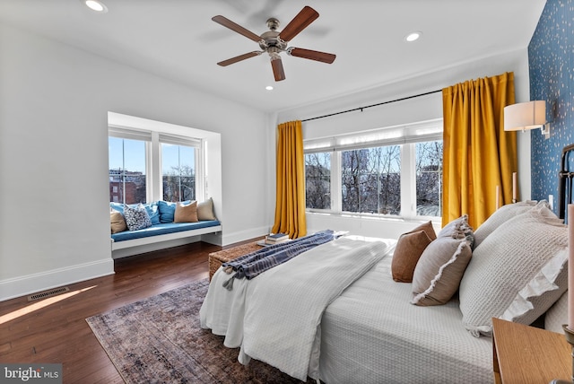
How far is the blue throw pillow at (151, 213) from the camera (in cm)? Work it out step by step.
Edge pixels: (149, 203), (158, 224)
Real size: about 36.7 cm
Size in pixels = sqrt((158 - 149)^2 + (224 - 203)^2) = 23 px
Focal length: about 250 px
Distance from the camera = focal length * real size / size in pixels = 250 * 36.7 / 23 = 398.9 cm
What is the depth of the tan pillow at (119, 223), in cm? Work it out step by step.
Edge pixels: (113, 209), (113, 233)
Real size: about 34.1 cm
Size in pixels = 233 - 209 = 24 px
Distance from the camera = focal length * real size / size in pixels = 250 * 34.1 / 24 = 355.2 cm
